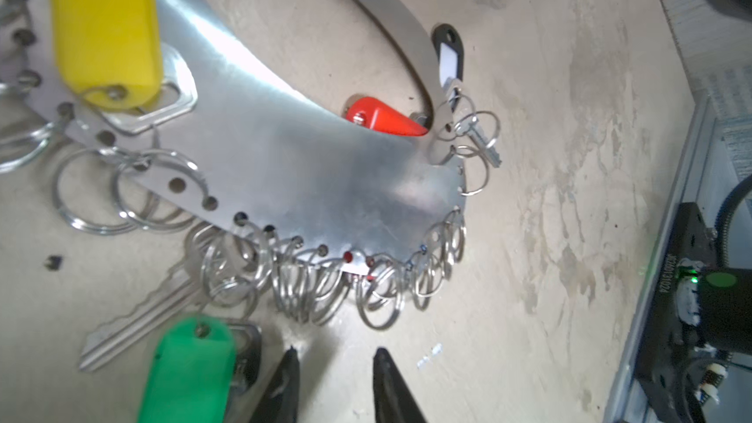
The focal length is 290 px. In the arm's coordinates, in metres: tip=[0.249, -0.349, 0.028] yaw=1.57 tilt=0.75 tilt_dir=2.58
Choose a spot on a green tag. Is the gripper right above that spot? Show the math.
Green tag: pixel (186, 385)
Spot straight below the gripper: (316, 349)
Error right in the image ≈ -0.042 m
Error up in the image ≈ -0.002 m
Image right, in the arm's axes = (cos(yaw), sin(yaw)) = (cos(1.57), sin(1.57)) = (0.001, 1.000)
Image up, in the arm's axes = (-sin(yaw), cos(yaw)) = (-1.000, 0.001)
Move = error right × image right + error up × image up = -0.042 × (0.001, 1.000) + (-0.002) × (-1.000, 0.001) = (0.002, -0.042) m
Goal = tip + move = (0.249, -0.349) + (0.002, -0.042) = (0.251, -0.391) m
Length of the move = √(0.002² + (-0.042)²) = 0.042 m
Lined up (within 0.02 m)? 0.042 ≥ 0.02, so no
